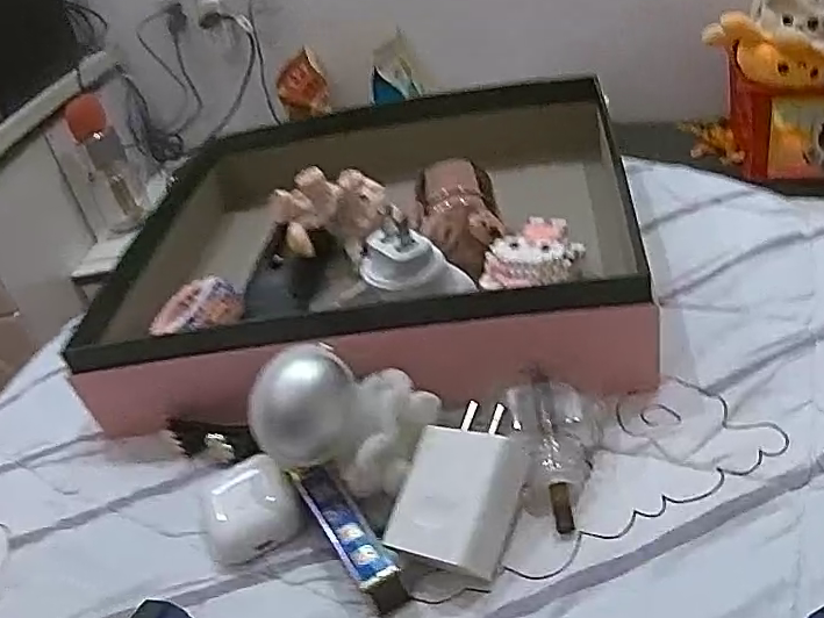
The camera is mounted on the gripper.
Input: Not the length, the width: how wide is the white charger at (458, 500)? Answer in millimeters. Leave out the unit.
Output: 42
Input: distance from camera to the white charger at (458, 500)? Answer in millimeters. Leave out the unit.
Output: 250
Input: Along the viewing direction, how far away is the pink box at (542, 143)? Answer in millimeters. Leave out the unit.
Output: 460
